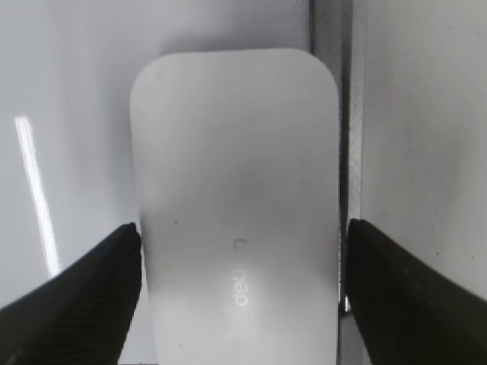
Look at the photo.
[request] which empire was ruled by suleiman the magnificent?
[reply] the ottoman empire
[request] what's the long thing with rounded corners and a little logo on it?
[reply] looks like a whiteboard eraser
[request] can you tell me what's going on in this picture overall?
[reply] a grey rounded block with a small deli logo sits between two dark gripper fingers. behind it there's a smooth pale surface on the left, a darker strip, and a speckled light grey area on the right.
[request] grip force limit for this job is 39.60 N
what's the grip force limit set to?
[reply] 39.60 N
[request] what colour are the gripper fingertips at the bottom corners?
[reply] black
